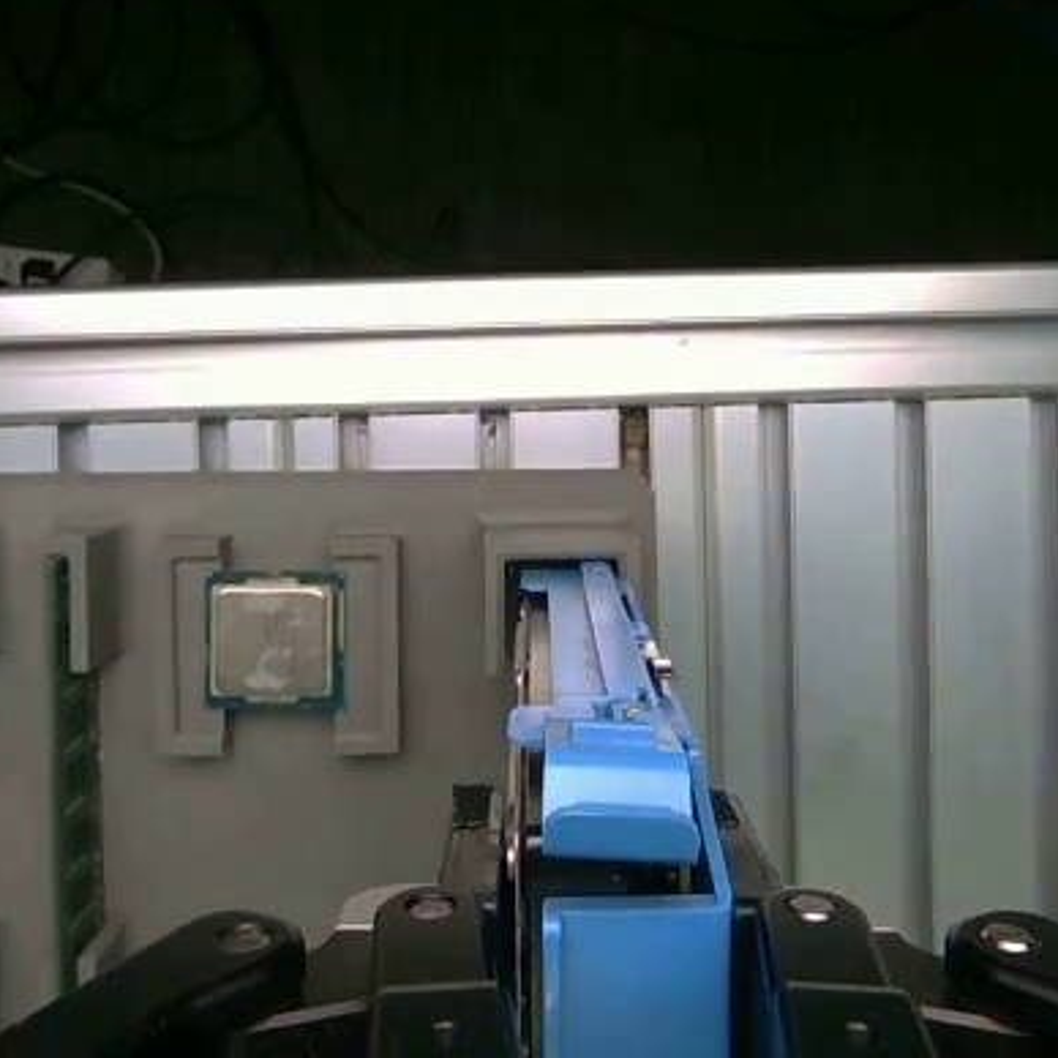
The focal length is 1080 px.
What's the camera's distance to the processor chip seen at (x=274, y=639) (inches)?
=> 11.3
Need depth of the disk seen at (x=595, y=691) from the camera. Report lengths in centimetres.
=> 16.2
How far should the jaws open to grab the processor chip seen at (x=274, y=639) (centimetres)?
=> 3.6
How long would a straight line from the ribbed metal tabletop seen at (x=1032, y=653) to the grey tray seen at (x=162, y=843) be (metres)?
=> 0.255
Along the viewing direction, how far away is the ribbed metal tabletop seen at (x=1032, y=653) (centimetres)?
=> 31.5
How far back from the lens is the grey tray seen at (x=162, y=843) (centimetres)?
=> 29.9
